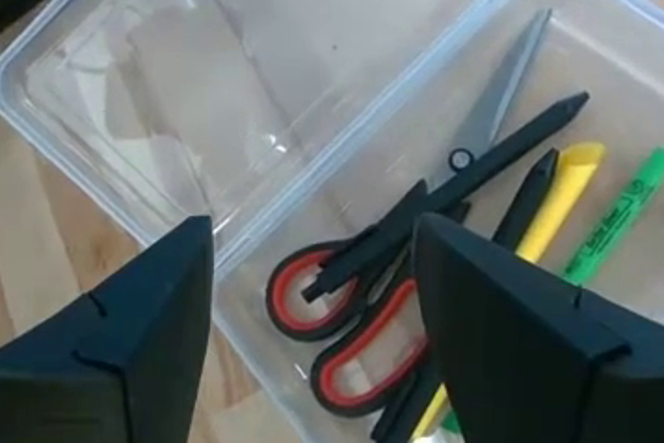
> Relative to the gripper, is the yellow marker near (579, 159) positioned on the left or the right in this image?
Right.
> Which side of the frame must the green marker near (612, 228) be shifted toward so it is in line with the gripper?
Left.
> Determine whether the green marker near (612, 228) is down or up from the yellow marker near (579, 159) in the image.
Down.
